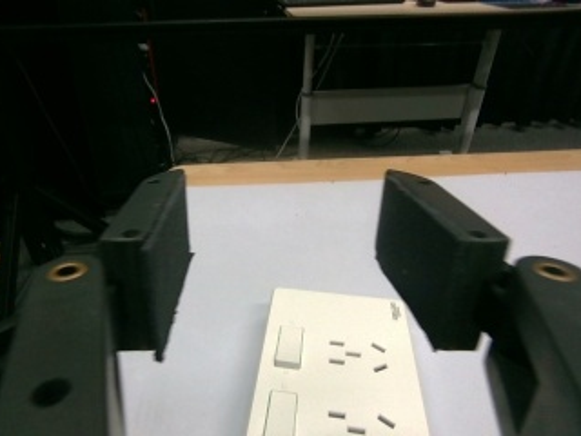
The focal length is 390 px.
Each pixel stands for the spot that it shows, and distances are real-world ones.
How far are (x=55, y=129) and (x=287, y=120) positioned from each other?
938 millimetres

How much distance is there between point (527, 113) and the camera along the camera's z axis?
230.3cm

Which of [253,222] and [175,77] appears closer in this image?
[253,222]

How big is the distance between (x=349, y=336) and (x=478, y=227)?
160 millimetres

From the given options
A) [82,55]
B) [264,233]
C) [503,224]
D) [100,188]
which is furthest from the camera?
[100,188]

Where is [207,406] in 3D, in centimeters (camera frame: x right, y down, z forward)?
(-4.6, 10.4, 21.3)

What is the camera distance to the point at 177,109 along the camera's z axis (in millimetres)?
1653

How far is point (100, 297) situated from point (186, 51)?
5.482 feet

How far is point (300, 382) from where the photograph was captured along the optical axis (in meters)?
0.203

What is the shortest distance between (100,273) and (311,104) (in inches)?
67.64

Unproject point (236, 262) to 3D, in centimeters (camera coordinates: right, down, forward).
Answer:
(-4.4, 3.6, 31.9)

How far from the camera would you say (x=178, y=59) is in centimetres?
155.5

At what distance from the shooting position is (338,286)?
30.2 cm

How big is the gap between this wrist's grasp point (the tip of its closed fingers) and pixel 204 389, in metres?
0.150

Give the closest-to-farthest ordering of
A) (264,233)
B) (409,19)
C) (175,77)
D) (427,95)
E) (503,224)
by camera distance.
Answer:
(264,233) < (503,224) < (409,19) < (175,77) < (427,95)

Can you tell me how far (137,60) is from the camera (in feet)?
4.012

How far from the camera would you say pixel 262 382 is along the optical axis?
0.201 meters

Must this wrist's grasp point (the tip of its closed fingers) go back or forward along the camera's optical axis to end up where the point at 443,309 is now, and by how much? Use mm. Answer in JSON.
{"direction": "back", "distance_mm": 27}

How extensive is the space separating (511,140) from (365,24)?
5.357 feet

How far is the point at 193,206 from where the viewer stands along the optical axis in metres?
0.393

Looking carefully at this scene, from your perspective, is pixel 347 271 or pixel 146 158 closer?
pixel 347 271

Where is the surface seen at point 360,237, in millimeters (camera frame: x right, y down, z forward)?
(61, 17, 358)

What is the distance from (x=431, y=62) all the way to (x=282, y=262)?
6.302 ft

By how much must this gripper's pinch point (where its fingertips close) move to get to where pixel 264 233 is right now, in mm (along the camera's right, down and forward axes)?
(-25, 8, 244)

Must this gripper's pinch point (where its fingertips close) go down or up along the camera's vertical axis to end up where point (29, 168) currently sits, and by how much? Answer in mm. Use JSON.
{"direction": "up", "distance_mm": 151}

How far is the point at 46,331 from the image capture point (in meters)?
0.057
